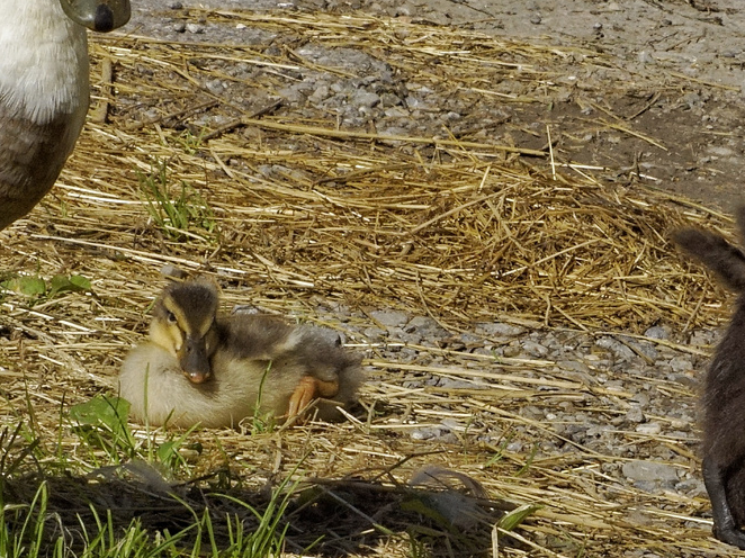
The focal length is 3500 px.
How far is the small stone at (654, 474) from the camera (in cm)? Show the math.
Opposite edges: (621, 466), (680, 477)
Actual size: about 16.5 cm
Size in the image = sqrt((680 - 621)^2 + (477 - 466)^2) = 60 px
Distance from the camera = focal length * actual size / size in the image = 3500 * 16.5 / 60 = 962.5 cm
